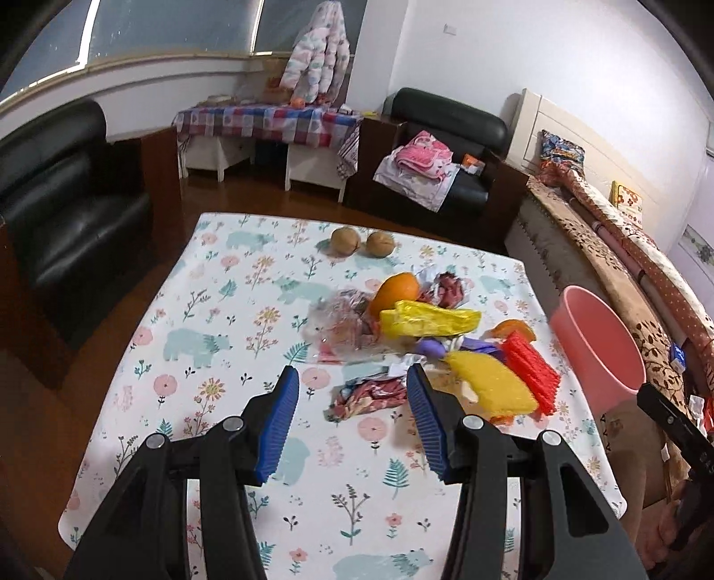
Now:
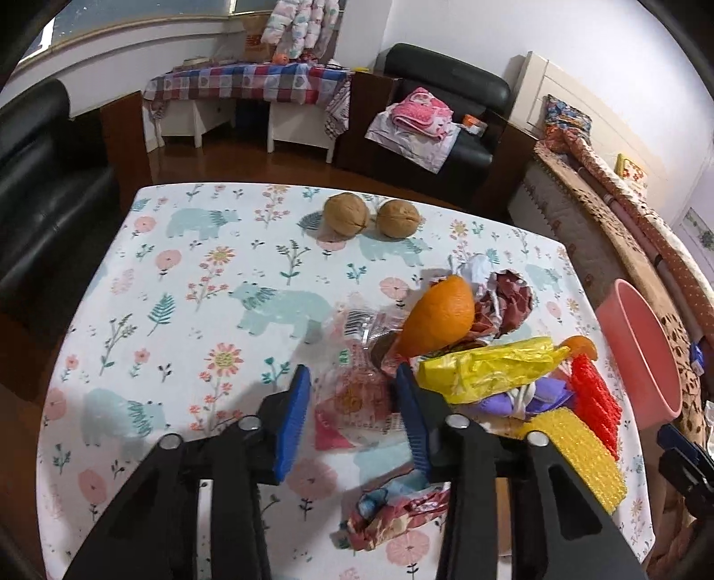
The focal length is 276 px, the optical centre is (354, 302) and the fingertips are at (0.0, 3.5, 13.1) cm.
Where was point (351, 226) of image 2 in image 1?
[348, 247]
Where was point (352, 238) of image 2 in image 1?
[349, 255]
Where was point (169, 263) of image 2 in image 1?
[231, 263]
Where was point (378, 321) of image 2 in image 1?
[360, 295]
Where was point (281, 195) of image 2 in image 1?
[304, 227]
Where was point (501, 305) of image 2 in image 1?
[440, 291]
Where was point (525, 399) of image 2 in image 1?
[455, 346]
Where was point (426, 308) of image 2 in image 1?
[386, 288]
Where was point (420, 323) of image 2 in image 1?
[383, 296]
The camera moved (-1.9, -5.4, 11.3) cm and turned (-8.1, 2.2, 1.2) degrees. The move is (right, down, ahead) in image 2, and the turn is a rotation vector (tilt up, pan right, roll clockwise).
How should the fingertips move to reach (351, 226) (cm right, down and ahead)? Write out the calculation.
Match in image 1: (348, 247)
Lens distortion: too large to triangulate
Depth by eye ≈ 20.5 cm
Right of the camera ≈ -0.2 cm
Down from the camera ≈ -5.8 cm
Offset = (right, down, depth) - fingertips = (-0.2, -5.8, 20.5) - (0.0, 3.5, 13.1) = (-0.2, -9.3, 7.4) cm
Between the fingers? no
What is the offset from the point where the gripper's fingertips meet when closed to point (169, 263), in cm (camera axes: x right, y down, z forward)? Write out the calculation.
Match in image 1: (231, 263)
Lens distortion: too large to triangulate
Depth by eye ≈ 17.2 cm
Right of the camera ≈ -13.9 cm
Down from the camera ≈ -3.0 cm
Offset = (right, down, depth) - fingertips = (-13.9, -3.0, 17.2) - (0.0, 3.5, 13.1) = (-13.9, -6.5, 4.1) cm
Between the fingers? no
